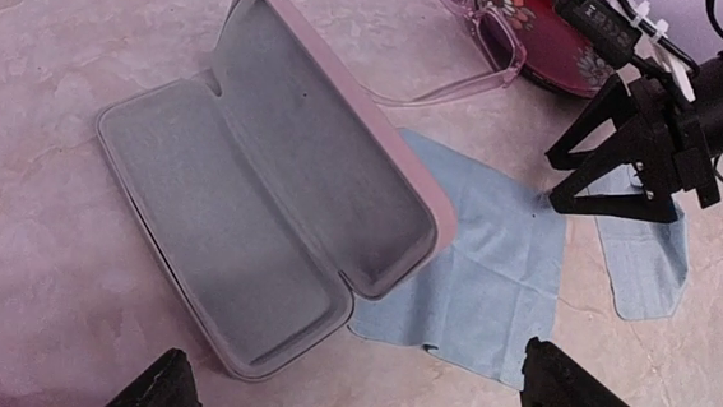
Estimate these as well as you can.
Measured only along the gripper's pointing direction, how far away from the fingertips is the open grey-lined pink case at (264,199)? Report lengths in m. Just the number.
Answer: 0.137
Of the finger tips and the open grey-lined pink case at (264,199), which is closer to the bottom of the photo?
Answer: the finger tips
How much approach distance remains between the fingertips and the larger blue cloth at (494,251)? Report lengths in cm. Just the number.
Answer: 14.1
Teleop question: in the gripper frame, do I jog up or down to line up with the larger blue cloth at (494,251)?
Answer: down
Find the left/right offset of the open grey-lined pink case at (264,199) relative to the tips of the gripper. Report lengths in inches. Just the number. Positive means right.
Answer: -1.9
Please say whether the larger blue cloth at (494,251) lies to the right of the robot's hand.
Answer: yes
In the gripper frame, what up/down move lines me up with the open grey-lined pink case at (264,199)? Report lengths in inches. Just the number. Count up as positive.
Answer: -1.5
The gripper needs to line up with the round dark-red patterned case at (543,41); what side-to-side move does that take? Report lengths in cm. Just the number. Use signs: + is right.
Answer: 17.9
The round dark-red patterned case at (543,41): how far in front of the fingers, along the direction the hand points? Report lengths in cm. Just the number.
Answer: 33.4
